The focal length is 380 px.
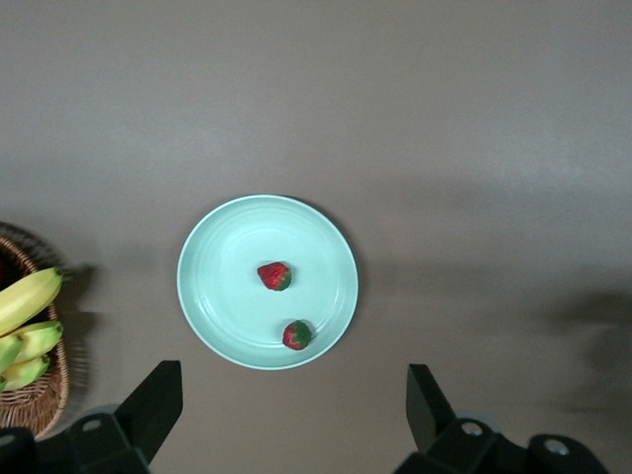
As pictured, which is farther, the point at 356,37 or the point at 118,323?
the point at 118,323

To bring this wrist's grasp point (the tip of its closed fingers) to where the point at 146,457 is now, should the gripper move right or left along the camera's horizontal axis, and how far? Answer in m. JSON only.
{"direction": "left", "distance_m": 0.045}

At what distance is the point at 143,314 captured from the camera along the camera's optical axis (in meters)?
0.457

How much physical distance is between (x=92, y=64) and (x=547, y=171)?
0.500 m

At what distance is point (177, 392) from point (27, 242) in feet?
1.374

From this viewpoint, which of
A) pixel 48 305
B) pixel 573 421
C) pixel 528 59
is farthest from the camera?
pixel 573 421

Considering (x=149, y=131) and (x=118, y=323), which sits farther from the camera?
(x=118, y=323)

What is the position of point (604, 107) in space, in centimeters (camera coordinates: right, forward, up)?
(29.5, 39.2, 13.8)

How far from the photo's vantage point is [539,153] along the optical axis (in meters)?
0.403

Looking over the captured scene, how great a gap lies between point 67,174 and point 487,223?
1.551 ft

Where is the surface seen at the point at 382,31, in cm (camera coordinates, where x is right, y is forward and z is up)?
(6.5, 38.7, 21.4)

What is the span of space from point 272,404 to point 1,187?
40.5 centimetres

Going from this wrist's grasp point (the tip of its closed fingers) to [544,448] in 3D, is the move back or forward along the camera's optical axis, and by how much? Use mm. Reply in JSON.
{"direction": "back", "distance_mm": 69}

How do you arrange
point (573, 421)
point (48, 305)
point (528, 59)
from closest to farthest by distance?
1. point (528, 59)
2. point (48, 305)
3. point (573, 421)

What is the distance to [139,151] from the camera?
0.421 metres

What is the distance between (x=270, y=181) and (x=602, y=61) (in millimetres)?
361

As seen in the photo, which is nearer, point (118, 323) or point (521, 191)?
point (521, 191)

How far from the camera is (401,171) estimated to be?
0.413 meters

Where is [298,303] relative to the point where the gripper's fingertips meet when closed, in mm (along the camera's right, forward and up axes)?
(-13, 276, -9)

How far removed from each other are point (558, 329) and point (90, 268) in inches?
21.70

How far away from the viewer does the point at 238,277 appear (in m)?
0.439

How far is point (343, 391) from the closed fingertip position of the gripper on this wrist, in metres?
0.326

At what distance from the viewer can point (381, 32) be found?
388mm

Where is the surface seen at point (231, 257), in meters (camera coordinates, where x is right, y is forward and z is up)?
(-0.099, 0.434, -0.018)

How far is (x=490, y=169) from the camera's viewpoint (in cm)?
40.8

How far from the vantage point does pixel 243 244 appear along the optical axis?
43.1cm

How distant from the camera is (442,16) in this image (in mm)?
382
